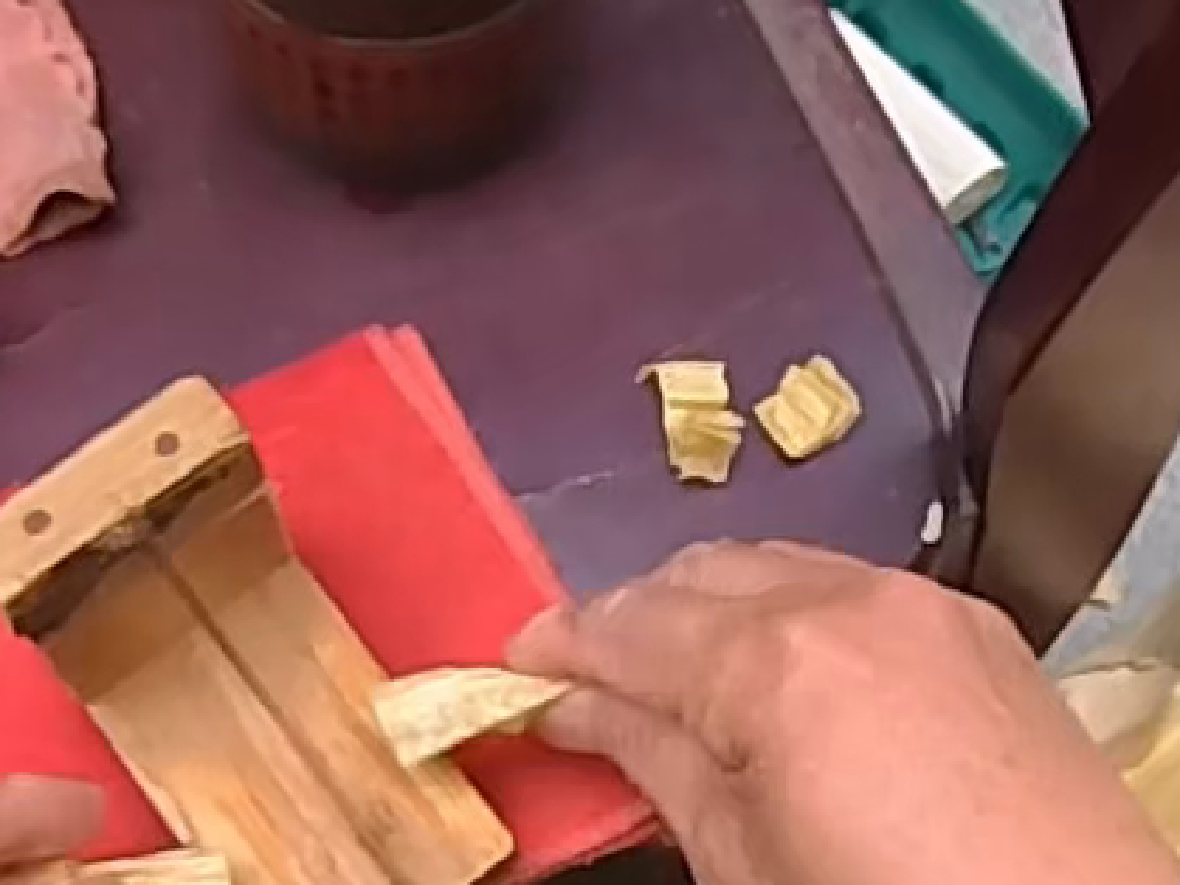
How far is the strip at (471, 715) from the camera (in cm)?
35.2
